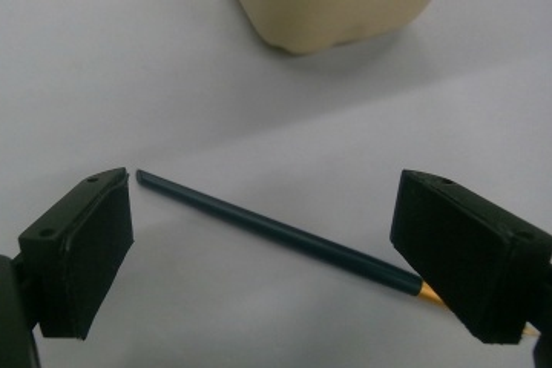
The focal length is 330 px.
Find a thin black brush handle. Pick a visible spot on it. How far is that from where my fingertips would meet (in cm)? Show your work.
Where the fingertips would meet: at (258, 190), depth ≈ 11.2 cm
Thin black brush handle: at (351, 259), depth ≈ 12.0 cm
Ahead = object depth − fingertip depth = 12.0 − 11.2 = 0.8 cm
Right of the fingertips ≈ 3.5 cm
Down from the fingertips ≈ 2.5 cm
Straight-line distance = √(ahead² + right² + down²) = √(0.8² + 3.5² + 2.5²) = 4.4 cm
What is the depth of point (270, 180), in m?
0.13
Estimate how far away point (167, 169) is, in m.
0.14
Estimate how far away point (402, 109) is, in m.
0.15
